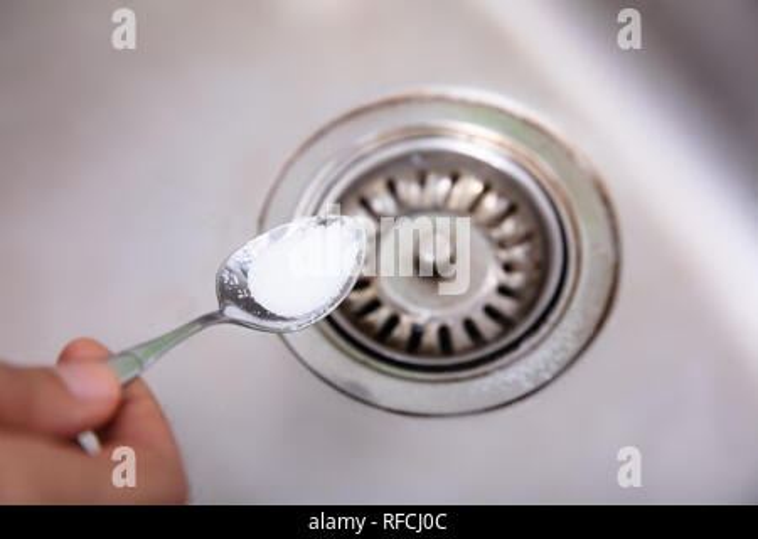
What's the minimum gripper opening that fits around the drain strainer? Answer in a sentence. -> The drain strainer is roughly 11.7 centimetres across.
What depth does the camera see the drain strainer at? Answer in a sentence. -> The depth of the drain strainer is 41.0 centimetres.
